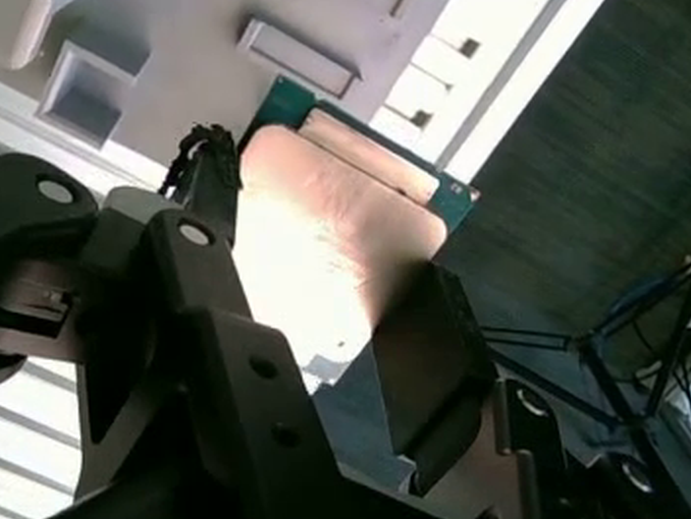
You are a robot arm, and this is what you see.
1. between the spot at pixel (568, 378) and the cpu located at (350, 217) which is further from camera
spot at pixel (568, 378)
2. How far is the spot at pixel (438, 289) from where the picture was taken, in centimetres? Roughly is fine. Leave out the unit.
15
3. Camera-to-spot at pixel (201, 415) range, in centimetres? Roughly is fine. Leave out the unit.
8
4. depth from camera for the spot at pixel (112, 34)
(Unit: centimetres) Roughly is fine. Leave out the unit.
35
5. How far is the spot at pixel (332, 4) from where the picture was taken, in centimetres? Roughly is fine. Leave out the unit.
35
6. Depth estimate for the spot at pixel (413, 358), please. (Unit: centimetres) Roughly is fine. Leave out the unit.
15
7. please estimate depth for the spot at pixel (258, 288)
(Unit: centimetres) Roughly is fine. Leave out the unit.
16
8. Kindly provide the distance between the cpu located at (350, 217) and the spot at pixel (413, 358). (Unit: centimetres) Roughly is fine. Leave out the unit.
3
